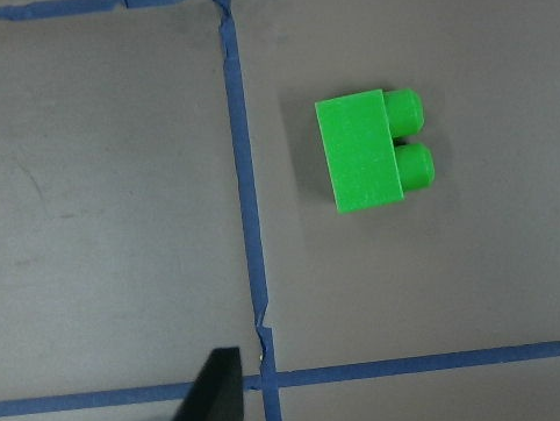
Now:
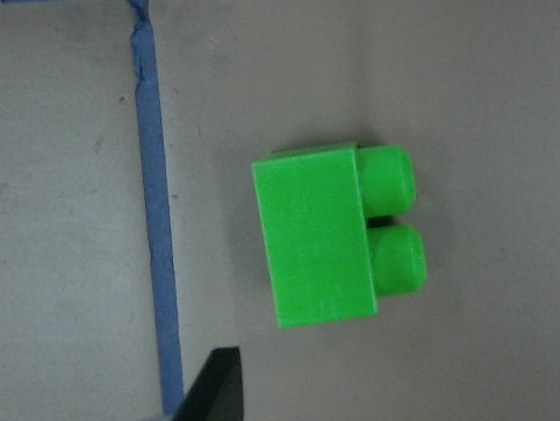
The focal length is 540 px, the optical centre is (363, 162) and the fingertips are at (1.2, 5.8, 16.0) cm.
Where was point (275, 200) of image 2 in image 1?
[331, 125]
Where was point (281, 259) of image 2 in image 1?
[337, 164]
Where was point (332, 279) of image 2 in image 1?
[372, 177]
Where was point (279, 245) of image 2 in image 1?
[335, 155]
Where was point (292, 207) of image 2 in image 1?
[343, 129]
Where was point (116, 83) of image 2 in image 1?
[209, 60]
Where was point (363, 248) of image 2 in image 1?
[392, 155]
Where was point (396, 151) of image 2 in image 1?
[409, 92]
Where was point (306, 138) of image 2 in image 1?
[344, 91]
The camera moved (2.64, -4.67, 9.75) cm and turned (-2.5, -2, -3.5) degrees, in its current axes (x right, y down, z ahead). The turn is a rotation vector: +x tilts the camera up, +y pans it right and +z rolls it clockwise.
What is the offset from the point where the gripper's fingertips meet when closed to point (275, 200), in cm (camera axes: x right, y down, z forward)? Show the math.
Same point in image 1: (331, 125)
Lens distortion: small
Without the rotation = (331, 125) rotated by (2.5, 2, 3.5) degrees = (353, 100)
Parallax in y = 100 - 200 = -100 px
Pixels from centre = 100 - 162 = -62 px
Depth = (focal length · move down - pixels from centre · move ahead) / parallax = (540 · (-4.67) - (-62) · 9.75) / (-100) = (-2521.8 - (-604.5)) / (-100) = -1917.3 / (-100) = 19.2 cm
Right of the camera = (x - centre x) · depth / focal length = (275 - 363) · 19.2 / 540 = -3.1 cm
Down from the camera = (y - centre y) · depth / focal length = (200 - 162) · 19.2 / 540 = 1.4 cm
From the fingertips = (right, down, depth) - fingertips = (-3.1, 1.4, 19.2) - (1.2, 5.8, 16.0) = (-4.3, -4.4, 3.2) cm
Would the fingertips close on that exact spot? no
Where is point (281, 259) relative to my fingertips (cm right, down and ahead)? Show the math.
Same point in image 1: (337, 164)
Lens distortion: small
Without the rotation = (337, 164) rotated by (2.5, 2, 3.5) degrees = (356, 139)
Parallax in y = 139 - 259 = -120 px
Pixels from centre = 139 - 162 = -23 px
Depth = (focal length · move down - pixels from centre · move ahead) / parallax = (540 · (-4.67) - (-23) · 9.75) / (-120) = (-2521.8 - (-224.25)) / (-120) = -2297.55 / (-120) = 19.1 cm
Right of the camera = (x - centre x) · depth / focal length = (281 - 363) · 19.1 / 540 = -2.9 cm
Down from the camera = (y - centre y) · depth / focal length = (259 - 162) · 19.1 / 540 = 3.4 cm
From the fingertips = (right, down, depth) - fingertips = (-2.9, 3.4, 19.1) - (1.2, 5.8, 16.0) = (-4.1, -2.4, 3.1) cm
Would the fingertips close on that exact spot? no
